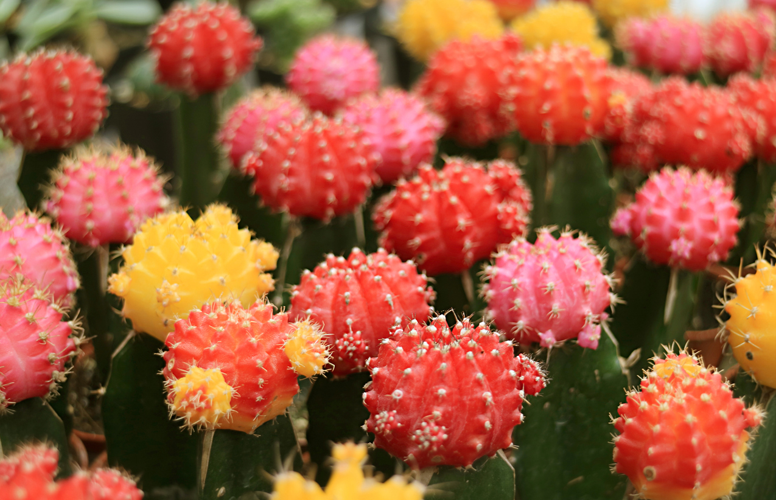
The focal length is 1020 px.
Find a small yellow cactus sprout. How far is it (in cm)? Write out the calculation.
Position in the image: (189, 268)
Edges: (110, 291), (268, 243)
Span in pixels = sqrt((268 - 110)^2 + (291 - 243)^2) = 165 px
True span: about 4.5 cm
Depth = focal length * true span / span in pixels = 1020 * 4.5 / 165 = 27.8 cm
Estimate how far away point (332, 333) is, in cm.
26.9
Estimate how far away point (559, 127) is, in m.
0.352
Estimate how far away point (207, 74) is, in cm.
38.1
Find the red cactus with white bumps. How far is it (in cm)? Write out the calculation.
Position in the image: (446, 392)
Edges: (367, 407), (542, 373)
Span in pixels = sqrt((542 - 367)^2 + (407 - 373)^2) = 178 px
True span: about 4.3 cm
Depth = focal length * true span / span in pixels = 1020 * 4.3 / 178 = 24.6 cm
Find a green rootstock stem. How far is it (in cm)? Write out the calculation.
Position in the image: (572, 428)
Edges: (555, 499), (615, 315)
Span in pixels = sqrt((615 - 555)^2 + (499 - 315)^2) = 194 px
True span: about 5.6 cm
Depth = focal length * true span / span in pixels = 1020 * 5.6 / 194 = 29.4 cm
